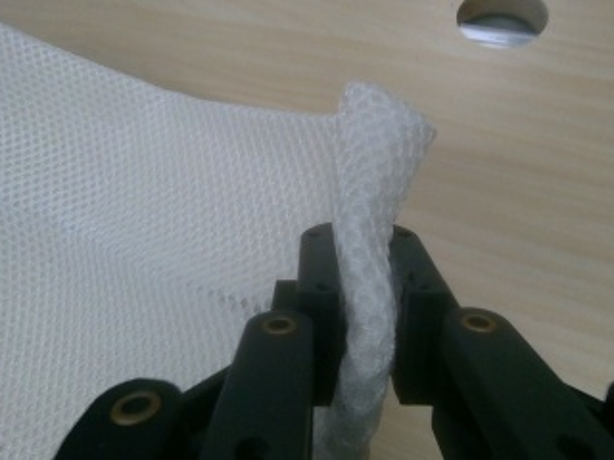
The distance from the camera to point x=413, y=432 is 16.4 centimeters.
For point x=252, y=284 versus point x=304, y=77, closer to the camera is point x=252, y=284.
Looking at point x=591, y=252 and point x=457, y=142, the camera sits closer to point x=591, y=252.
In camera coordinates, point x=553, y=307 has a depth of 17.2 centimeters.
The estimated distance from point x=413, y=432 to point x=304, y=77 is 19.7 centimeters.
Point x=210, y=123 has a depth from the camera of 17.7 centimeters.
